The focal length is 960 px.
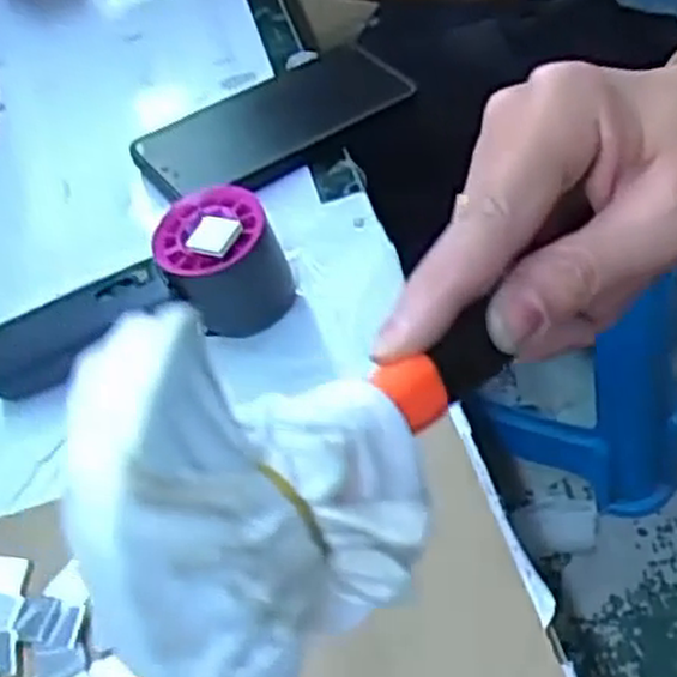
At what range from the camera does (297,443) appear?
0.724ft

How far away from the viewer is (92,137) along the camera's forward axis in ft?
2.178

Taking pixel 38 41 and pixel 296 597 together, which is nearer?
pixel 296 597

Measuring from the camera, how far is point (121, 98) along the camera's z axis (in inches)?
27.21

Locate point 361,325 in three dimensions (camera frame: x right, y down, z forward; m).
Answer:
(0.013, -0.006, 0.514)

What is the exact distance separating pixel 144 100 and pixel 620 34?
0.404 meters

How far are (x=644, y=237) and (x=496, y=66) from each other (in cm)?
60.4

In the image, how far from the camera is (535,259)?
0.923 ft

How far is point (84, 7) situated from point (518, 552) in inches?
22.38

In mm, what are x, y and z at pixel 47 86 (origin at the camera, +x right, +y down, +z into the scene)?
(-194, -167, 713)

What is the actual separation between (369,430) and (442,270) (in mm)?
57

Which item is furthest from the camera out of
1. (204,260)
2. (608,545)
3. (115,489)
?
(608,545)

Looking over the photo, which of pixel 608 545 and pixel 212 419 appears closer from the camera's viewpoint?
pixel 212 419

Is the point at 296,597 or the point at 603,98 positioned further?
the point at 603,98

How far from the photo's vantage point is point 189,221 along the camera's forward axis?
1.629ft

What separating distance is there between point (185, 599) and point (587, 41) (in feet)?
2.472

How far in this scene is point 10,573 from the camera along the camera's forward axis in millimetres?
428

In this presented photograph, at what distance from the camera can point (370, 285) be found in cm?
52.7

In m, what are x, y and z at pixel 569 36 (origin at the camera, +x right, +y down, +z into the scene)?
(0.197, -0.253, 0.832)

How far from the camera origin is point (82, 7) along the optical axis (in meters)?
0.785

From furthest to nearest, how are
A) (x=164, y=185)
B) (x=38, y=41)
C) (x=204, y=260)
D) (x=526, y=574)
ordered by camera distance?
(x=38, y=41) > (x=164, y=185) > (x=204, y=260) > (x=526, y=574)

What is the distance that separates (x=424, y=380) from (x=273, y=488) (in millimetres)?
63

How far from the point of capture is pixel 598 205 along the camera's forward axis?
29.3cm
